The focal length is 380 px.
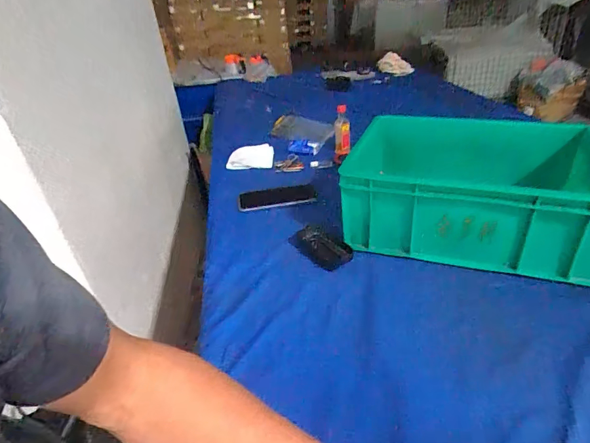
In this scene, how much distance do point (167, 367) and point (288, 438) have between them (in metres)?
0.121

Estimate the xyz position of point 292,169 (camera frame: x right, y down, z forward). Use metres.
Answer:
(-0.001, -0.125, 0.914)

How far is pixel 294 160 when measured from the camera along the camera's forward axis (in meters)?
0.925

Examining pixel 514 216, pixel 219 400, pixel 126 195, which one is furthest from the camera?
pixel 126 195

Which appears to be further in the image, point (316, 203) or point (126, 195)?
point (126, 195)

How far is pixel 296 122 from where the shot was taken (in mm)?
1152

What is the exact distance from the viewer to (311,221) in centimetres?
70.6

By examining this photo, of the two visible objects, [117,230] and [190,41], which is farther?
[190,41]

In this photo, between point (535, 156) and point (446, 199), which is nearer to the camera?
point (446, 199)

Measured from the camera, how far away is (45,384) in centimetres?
25.1

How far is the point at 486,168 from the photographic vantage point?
2.542ft

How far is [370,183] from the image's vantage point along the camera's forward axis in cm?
55.6

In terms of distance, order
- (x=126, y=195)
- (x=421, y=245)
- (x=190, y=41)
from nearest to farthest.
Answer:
1. (x=421, y=245)
2. (x=126, y=195)
3. (x=190, y=41)

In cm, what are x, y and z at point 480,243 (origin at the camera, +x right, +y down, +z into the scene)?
(28.0, 3.3, 54.5)

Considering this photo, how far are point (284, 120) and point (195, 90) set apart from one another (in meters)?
0.744

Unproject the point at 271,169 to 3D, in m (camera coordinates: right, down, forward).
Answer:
(-0.052, -0.126, 0.929)

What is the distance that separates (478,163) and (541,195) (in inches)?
12.51

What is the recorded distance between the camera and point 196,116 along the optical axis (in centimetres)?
177.1

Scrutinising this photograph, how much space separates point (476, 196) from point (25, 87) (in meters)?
0.798

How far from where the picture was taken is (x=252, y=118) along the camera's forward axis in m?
1.348

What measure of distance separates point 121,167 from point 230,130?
529 mm

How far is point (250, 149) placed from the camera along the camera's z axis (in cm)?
98.3

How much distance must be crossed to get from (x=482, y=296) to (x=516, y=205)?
14.4 centimetres
